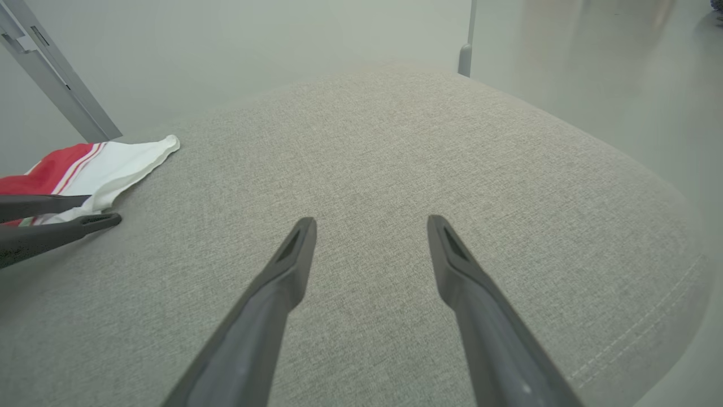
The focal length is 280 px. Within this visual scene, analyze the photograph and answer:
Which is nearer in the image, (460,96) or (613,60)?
(460,96)

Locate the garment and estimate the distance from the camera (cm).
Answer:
[107, 160], 29.4 cm

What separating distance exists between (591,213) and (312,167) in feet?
0.727

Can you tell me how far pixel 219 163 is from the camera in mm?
270

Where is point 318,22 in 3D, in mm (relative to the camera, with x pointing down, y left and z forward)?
(-433, 101, 661)

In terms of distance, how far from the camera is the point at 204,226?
212mm

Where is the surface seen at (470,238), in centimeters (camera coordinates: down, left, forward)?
(2.4, -7.5, 18.9)

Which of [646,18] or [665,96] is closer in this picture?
[665,96]

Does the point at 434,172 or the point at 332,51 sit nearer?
the point at 434,172

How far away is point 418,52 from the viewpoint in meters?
0.811

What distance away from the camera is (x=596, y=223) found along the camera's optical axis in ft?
0.631

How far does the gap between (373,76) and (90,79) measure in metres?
0.599

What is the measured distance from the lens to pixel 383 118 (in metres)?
0.305

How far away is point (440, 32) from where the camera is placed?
80.3cm

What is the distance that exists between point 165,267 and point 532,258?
0.247 metres

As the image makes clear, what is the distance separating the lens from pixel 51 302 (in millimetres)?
178

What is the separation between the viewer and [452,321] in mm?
155

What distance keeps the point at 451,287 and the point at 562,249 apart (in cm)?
14.5
